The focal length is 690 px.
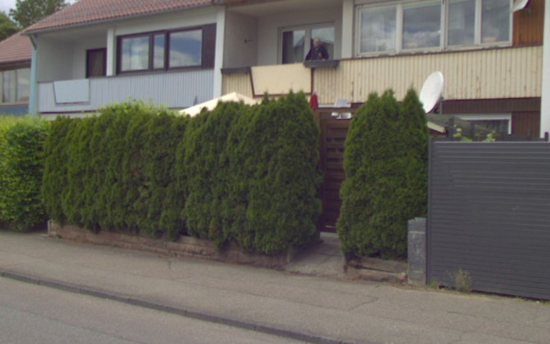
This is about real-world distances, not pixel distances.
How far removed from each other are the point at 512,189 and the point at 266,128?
3.63 m

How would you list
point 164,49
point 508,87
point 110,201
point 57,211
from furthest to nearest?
point 164,49 → point 508,87 → point 57,211 → point 110,201

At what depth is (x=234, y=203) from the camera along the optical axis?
1093 cm

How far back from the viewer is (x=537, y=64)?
49.7 ft

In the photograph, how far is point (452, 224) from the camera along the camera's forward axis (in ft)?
29.4

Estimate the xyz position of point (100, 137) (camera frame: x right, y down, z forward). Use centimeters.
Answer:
(-338, -64, 1304)

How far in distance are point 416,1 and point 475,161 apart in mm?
8987

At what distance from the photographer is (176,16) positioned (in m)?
21.0

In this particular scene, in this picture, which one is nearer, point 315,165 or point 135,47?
point 315,165

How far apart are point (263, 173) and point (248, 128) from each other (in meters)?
0.71

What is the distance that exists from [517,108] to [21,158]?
10953 millimetres

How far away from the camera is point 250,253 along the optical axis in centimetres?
1082

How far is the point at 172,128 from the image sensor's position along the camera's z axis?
12.1 metres

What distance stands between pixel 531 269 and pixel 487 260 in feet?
1.65

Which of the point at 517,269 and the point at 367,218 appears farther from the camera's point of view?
the point at 367,218

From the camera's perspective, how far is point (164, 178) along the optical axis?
12058 mm

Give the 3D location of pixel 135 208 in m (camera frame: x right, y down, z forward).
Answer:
(-2.54, 0.65, 12.35)

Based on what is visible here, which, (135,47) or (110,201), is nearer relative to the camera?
(110,201)

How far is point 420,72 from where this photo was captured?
653 inches

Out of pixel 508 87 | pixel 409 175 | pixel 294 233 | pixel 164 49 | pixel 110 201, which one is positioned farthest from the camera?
pixel 164 49

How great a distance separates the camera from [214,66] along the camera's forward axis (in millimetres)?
19948

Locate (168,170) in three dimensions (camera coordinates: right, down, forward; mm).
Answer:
(-1882, -25, 11985)

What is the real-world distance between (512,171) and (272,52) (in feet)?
43.6
